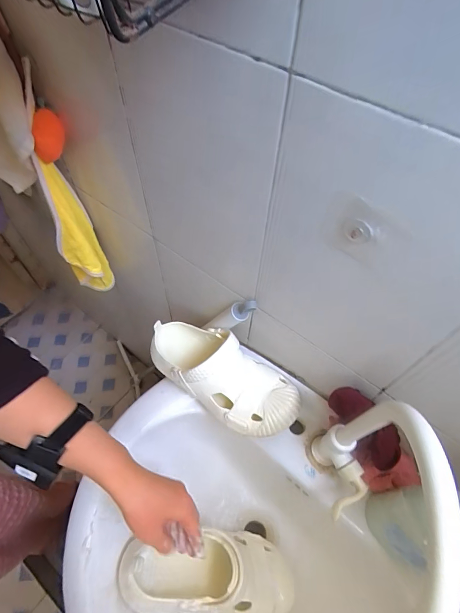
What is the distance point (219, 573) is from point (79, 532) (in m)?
0.213

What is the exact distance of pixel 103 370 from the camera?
4.277ft

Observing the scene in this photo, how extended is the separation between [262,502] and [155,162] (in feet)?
1.857

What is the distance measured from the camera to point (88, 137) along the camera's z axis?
52.6 centimetres

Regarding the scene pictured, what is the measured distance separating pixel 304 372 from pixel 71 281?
1.071 metres

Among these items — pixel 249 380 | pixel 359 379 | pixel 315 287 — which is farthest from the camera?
pixel 249 380

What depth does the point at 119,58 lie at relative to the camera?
1.157ft

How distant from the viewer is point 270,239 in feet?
1.289

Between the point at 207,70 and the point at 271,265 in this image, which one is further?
the point at 271,265

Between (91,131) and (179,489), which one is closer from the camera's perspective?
(179,489)

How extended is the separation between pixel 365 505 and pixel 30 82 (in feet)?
2.398

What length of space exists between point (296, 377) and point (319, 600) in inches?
12.52

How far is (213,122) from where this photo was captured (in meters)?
0.360

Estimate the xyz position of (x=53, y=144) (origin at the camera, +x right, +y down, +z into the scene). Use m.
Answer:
(-0.243, -0.224, 0.478)

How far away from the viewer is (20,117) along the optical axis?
44.6 cm

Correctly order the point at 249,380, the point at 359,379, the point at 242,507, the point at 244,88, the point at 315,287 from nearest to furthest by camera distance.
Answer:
the point at 244,88
the point at 315,287
the point at 359,379
the point at 249,380
the point at 242,507

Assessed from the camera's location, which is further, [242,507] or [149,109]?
[242,507]

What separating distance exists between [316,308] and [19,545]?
72.6 cm

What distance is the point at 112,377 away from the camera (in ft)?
4.209

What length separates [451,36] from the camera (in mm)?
265

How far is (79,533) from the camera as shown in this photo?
45.9 cm

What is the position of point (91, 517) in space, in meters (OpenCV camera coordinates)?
(-0.190, 0.290, 0.474)

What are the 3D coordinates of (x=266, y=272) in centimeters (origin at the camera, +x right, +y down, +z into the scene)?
(4.6, -4.3, 43.4)
